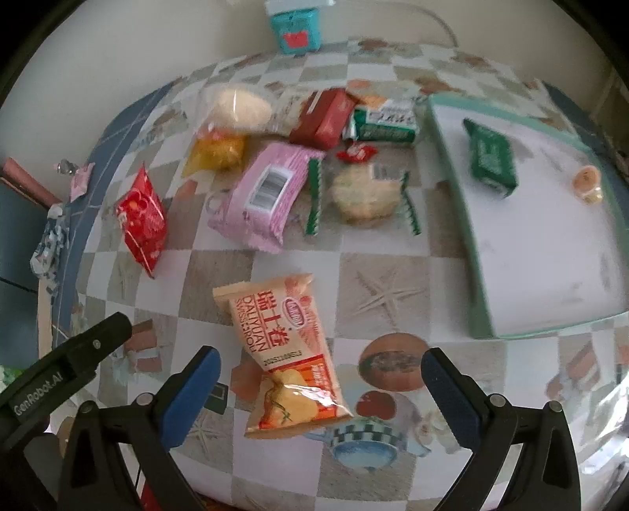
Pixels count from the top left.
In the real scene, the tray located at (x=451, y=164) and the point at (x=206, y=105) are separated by 19.7 centimeters, point to point.
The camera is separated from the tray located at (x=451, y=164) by 14.6 centimeters.
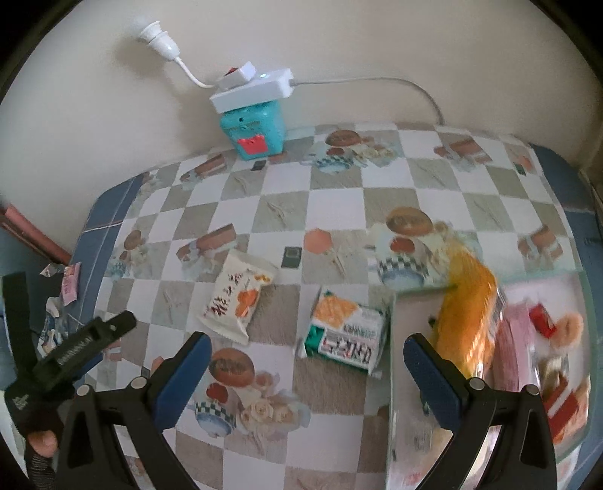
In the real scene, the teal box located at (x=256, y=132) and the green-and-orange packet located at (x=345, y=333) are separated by 27.4 centimeters, point to point.
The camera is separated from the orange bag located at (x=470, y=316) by 11.9 centimeters.
